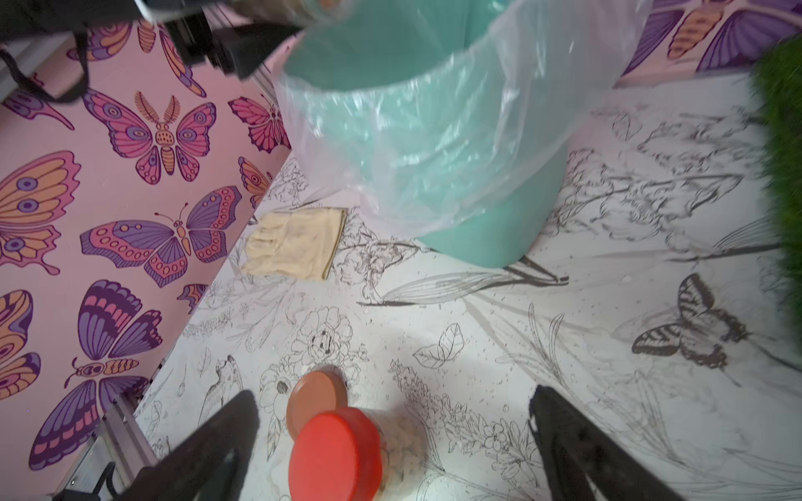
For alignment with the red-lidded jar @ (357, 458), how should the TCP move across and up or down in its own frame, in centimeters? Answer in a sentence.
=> The gripper should go 2.7 centimetres to the left and 12.7 centimetres down.
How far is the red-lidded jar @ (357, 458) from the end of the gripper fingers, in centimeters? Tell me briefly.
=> Approximately 14.0 centimetres.
